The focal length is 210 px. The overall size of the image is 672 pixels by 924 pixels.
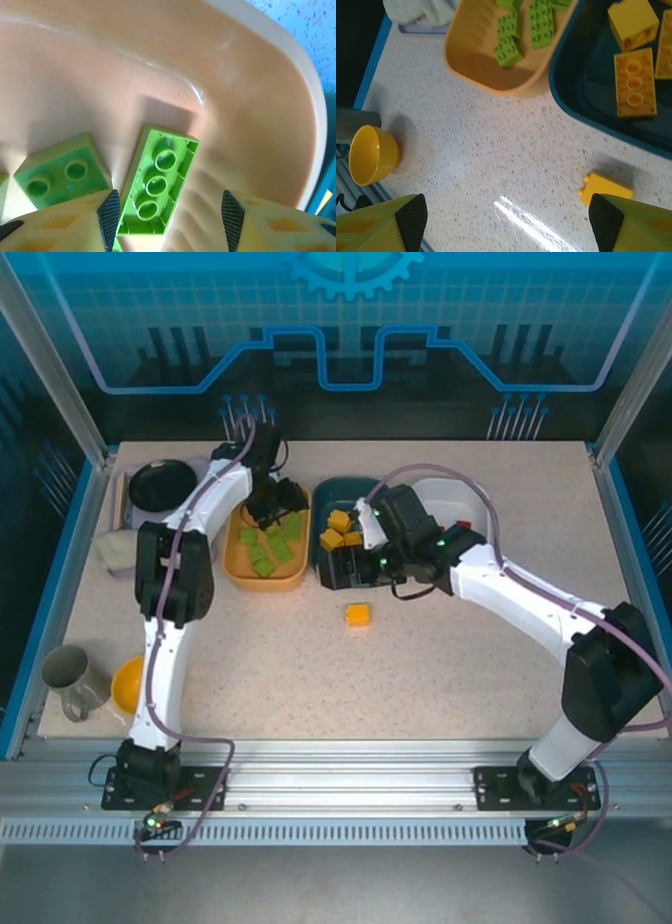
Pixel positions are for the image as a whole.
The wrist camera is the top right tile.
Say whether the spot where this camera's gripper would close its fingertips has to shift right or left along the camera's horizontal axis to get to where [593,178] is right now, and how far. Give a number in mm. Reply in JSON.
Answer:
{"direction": "right", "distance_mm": 85}

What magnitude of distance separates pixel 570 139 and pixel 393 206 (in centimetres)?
20.8

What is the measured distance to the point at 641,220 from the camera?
0.066 metres

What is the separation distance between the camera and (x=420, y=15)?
39.3cm

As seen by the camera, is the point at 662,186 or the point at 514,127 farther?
the point at 514,127

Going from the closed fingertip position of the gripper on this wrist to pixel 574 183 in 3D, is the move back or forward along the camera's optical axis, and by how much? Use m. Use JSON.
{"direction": "forward", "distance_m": 0.144}

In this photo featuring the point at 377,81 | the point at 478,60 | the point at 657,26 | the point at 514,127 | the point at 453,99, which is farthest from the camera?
the point at 377,81

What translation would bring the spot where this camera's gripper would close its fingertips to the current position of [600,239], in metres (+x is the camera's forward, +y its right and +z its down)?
(-0.009, 0.038, 0.011)

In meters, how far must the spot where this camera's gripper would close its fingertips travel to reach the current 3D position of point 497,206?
0.206

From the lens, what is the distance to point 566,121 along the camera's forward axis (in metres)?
0.251

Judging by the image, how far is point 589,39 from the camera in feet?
0.742

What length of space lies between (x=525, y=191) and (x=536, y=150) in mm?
55

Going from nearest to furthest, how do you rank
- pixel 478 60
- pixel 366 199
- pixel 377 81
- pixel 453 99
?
pixel 478 60, pixel 453 99, pixel 366 199, pixel 377 81

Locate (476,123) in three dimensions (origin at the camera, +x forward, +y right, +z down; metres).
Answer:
(0.322, -0.044, -0.007)

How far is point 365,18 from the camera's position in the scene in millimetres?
517

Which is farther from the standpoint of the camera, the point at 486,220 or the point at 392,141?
the point at 392,141

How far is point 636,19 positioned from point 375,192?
0.540 meters

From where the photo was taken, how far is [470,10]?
290 mm

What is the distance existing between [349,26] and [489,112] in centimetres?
46.5

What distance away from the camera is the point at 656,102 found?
203 millimetres

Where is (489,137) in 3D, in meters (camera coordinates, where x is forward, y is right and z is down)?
(0.306, -0.022, 0.014)

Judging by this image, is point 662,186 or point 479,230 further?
point 479,230

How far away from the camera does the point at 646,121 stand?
205 millimetres

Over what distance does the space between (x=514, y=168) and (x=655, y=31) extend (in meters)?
0.215

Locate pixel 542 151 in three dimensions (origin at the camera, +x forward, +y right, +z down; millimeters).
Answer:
(261, 48, 30)

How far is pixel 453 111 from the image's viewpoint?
0.350 meters

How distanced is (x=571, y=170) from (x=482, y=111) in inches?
6.14
